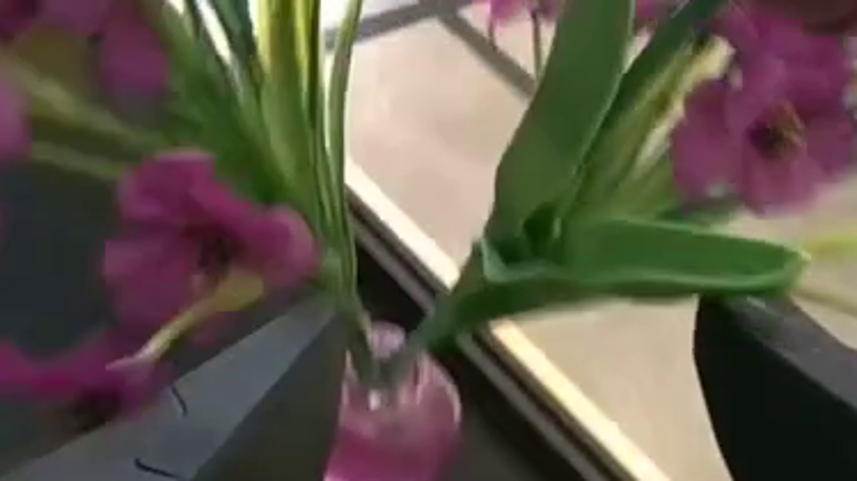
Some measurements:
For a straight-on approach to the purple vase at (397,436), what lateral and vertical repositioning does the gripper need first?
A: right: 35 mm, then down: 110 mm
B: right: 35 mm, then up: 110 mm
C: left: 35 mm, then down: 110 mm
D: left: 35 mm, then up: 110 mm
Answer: C
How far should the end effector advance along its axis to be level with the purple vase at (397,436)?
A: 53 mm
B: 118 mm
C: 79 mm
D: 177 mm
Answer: B
